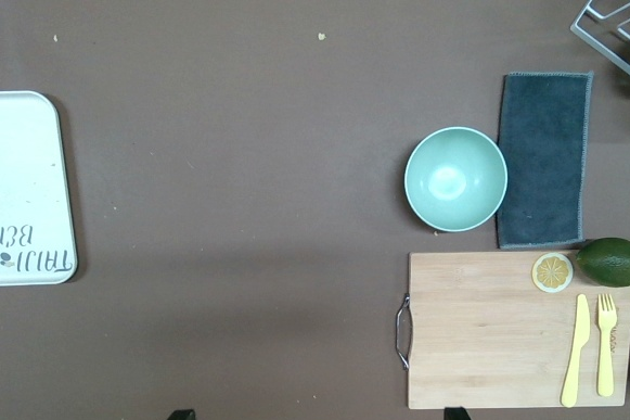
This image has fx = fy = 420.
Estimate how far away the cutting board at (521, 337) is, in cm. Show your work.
True size ≈ 23.6 cm
Opposite edges: (521, 252), (521, 407)
Size in pixels = 407 − 252 = 155 px
Depth = focal length × true size ÷ size in pixels = 420 × 23.6 ÷ 155 = 63.9 cm
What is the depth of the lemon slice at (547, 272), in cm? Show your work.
True size ≈ 5.8 cm
Opposite edges: (532, 272), (573, 272)
Size in pixels = 573 − 532 = 41 px
Depth = focal length × true size ÷ size in pixels = 420 × 5.8 ÷ 41 = 59.4 cm
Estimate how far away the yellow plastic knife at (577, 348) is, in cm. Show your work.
True size ≈ 16.8 cm
Opposite edges: (568, 407), (586, 298)
Size in pixels = √((586 − 568)² + (407 − 298)²) = 110 px
Depth = focal length × true size ÷ size in pixels = 420 × 16.8 ÷ 110 = 64.1 cm
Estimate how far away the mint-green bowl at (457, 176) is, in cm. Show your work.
True size ≈ 13.4 cm
Opposite edges: (455, 127), (455, 231)
Size in pixels = 231 − 127 = 104 px
Depth = focal length × true size ÷ size in pixels = 420 × 13.4 ÷ 104 = 54.1 cm
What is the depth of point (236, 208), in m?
0.596
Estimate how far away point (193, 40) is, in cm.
56.3
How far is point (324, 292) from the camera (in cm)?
61.4
